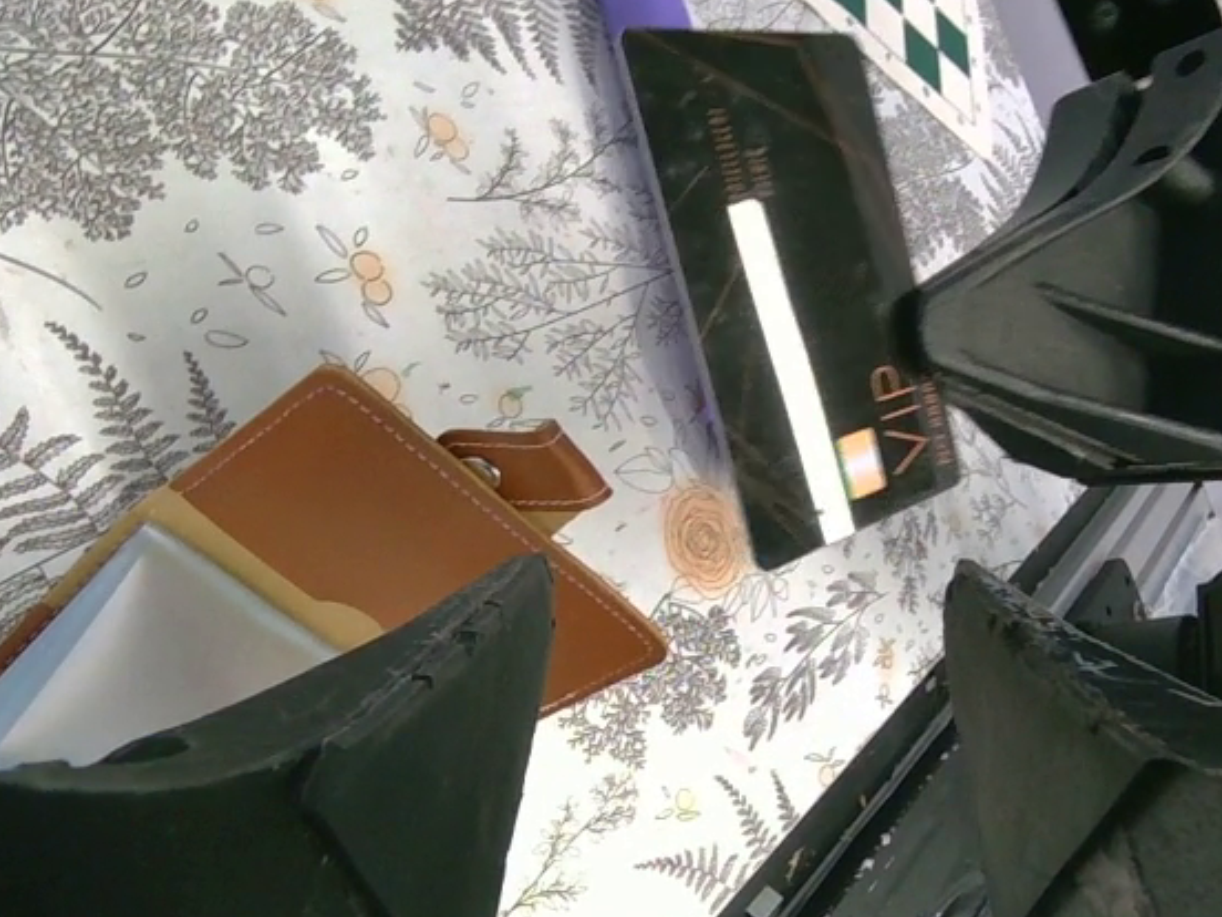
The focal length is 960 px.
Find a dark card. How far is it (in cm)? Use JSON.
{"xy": [760, 129], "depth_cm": 15.7}
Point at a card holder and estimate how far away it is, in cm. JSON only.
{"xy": [375, 510], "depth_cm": 19.4}
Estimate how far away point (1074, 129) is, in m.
0.237
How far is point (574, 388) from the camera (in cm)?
32.0
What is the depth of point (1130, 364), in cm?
20.3
